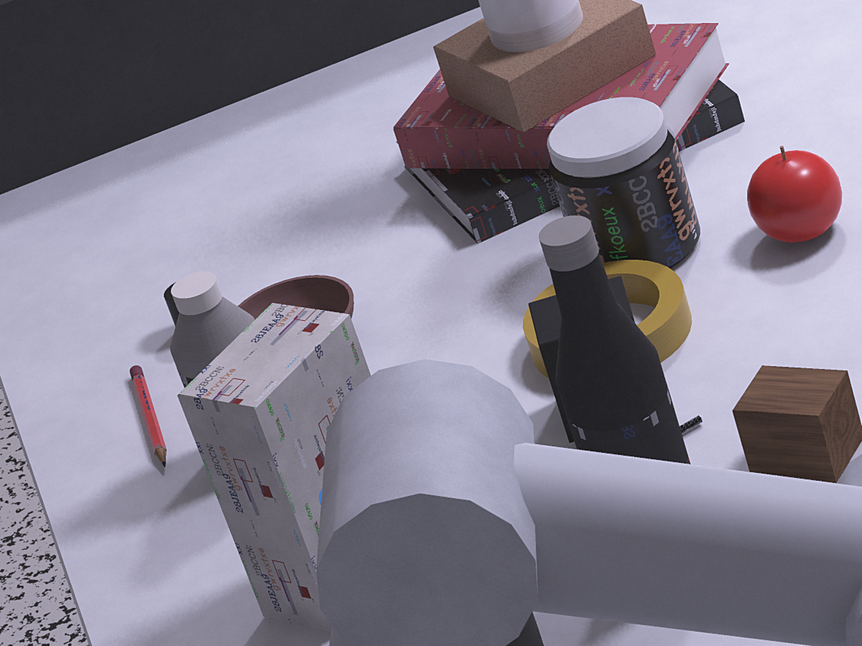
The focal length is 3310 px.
Please estimate how far the pencil seen at <149, 413> lies from the box seen at <548, 69>. (in feet)
Answer:
1.2
How far away does the spot at pixel <811, 193> sit from the point where this was shot? (in feet)
Answer:
7.1
What's the depth of the jar seen at <625, 180> in this frame? (in feet)
Answer:
7.1
From the camera's point of view, which is nearer: the pencil seen at <149, 413> or the spot at pixel <501, 386>?
Answer:
spot at pixel <501, 386>
What's the z-distance of the box seen at <548, 69> from the camera? (in feet)
Answer:
7.5
Can you see whether the spot at pixel <11, 517> or the spot at pixel <158, 438> is farther from the camera?
Answer:
spot at pixel <11, 517>
Depth reading at the spot at pixel <496, 190>? (in feet)
Answer:
7.6
